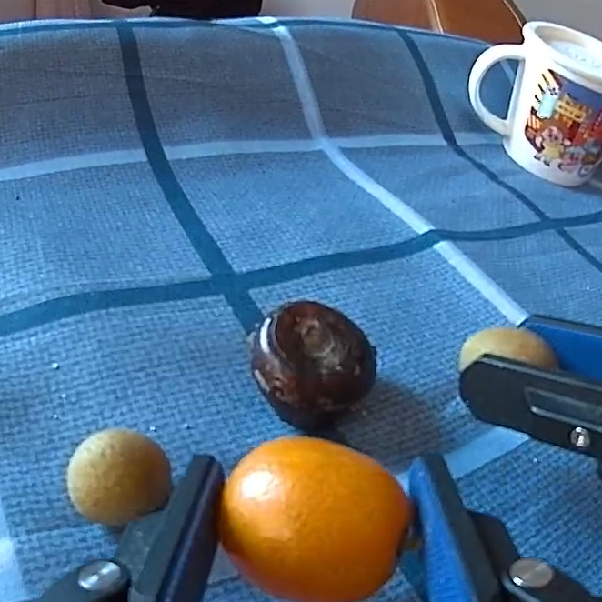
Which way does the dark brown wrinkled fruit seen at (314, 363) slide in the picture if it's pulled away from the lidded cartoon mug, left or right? left
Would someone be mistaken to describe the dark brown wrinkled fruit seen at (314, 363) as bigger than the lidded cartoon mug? yes
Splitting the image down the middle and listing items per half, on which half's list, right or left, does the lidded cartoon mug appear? right
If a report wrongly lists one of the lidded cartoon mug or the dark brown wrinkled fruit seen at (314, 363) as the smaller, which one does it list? the lidded cartoon mug
